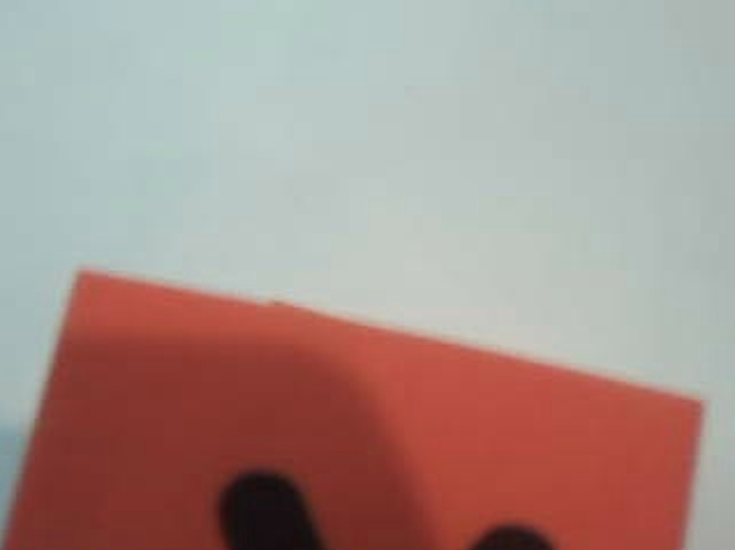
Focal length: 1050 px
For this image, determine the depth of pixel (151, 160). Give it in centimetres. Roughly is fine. 19
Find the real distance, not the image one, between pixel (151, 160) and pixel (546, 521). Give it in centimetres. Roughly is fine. 13
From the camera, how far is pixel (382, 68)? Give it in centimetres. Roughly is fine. 20
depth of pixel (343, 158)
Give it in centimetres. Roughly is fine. 20
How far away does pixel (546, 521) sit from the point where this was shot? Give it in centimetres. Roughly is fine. 8
